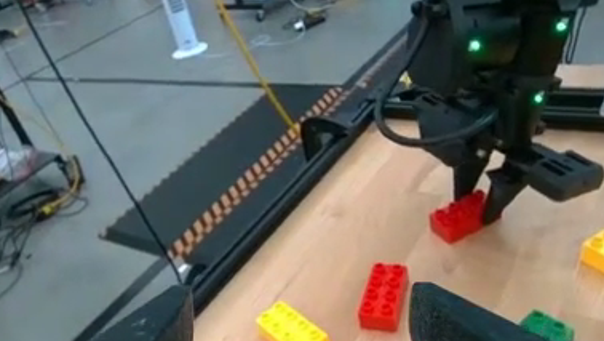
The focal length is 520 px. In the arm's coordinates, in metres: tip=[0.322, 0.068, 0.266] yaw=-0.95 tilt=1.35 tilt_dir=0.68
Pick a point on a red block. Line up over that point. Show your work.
Red block: pixel (381, 308)
Where the gripper would land: below the image
Error right in the image ~ 0.033 m
Error up in the image ~ 0.248 m
Image right, in the arm's axes = (cos(yaw), sin(yaw)) = (cos(-0.95), sin(-0.95)) = (0.582, -0.813)
Image up, in the arm's axes = (-sin(yaw), cos(yaw)) = (0.813, 0.582)
Move = error right * image right + error up * image up = 0.033 * (0.582, -0.813) + 0.248 * (0.813, 0.582) = (0.221, 0.118) m
New position = tip + move = (0.322, 0.068) + (0.221, 0.118) = (0.543, 0.186) m
Length of the move = sqrt(0.221**2 + 0.118**2) = 0.251 m
Lined up before the move (within 0.02 m)? 0.251 >= 0.02, so no
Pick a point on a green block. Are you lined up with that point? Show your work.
Green block: pixel (552, 324)
Where the gripper would land: below the image
Error right in the image ~ 0.154 m
Error up in the image ~ 0.202 m
Image right, in the arm's axes = (cos(yaw), sin(yaw)) = (cos(-0.95), sin(-0.95)) = (0.582, -0.813)
Image up, in the arm's axes = (-sin(yaw), cos(yaw)) = (0.813, 0.582)
Move = error right * image right + error up * image up = 0.154 * (0.582, -0.813) + 0.202 * (0.813, 0.582) = (0.254, -0.008) m
New position = tip + move = (0.322, 0.068) + (0.254, -0.008) = (0.576, 0.060) m
Length of the move = sqrt(0.254**2 + (-0.008)**2) = 0.254 m
Lined up (within 0.02 m)? 0.254 >= 0.02, so no
